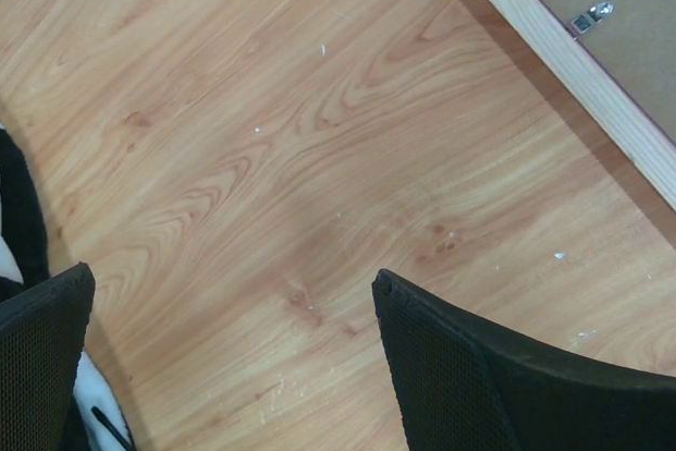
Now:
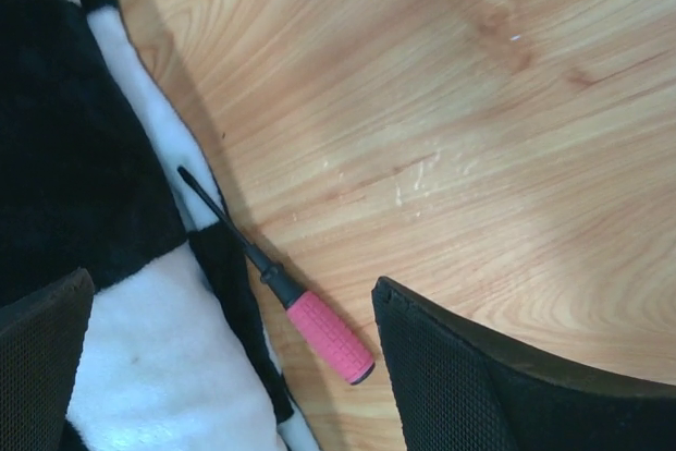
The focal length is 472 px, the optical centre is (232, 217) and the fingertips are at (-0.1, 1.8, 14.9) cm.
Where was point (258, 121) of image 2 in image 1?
[158, 366]
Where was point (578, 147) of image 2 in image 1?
[361, 371]
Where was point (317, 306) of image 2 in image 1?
out of view
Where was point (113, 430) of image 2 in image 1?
out of view
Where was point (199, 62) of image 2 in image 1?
[113, 322]
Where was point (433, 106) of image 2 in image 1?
[274, 350]
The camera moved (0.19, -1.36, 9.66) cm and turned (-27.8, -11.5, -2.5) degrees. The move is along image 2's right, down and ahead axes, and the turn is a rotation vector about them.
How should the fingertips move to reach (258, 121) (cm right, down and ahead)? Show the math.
In image 1: (158, 366)
Lens distortion: small
Corrected for the turn = (158, 366) rotated by (27.8, 11.5, 2.5) degrees = (255, 129)
Disparity in y = 129 - 121 = 8 px, too small to triangulate
Depth ~ 25.6 cm
Right of the camera = (x - centre x) * depth / focal length = (258 - 232) * 25.6 / 472 = 1.4 cm
Down from the camera = (y - centre y) * depth / focal length = (121 - 217) * 25.6 / 472 = -5.2 cm
Offset = (right, down, depth) - fingertips = (1.4, -5.2, 25.6) - (-0.1, 1.8, 14.9) = (1.5, -7.0, 10.7) cm
Would closing now pinch that exact spot? no
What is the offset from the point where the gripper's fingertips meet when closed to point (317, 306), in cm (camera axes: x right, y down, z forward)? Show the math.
In image 1: out of view, so can't triangulate
Depth ~ 26.2 cm
Right of the camera = (x - centre x) * depth / focal length = (317 - 232) * 26.2 / 472 = 4.7 cm
Down from the camera = (y - centre y) * depth / focal length = (306 - 217) * 26.2 / 472 = 4.9 cm
Offset = (right, down, depth) - fingertips = (4.7, 4.9, 26.2) - (-0.1, 1.8, 14.9) = (4.8, 3.1, 11.3) cm
Would closing now pinch that exact spot? no
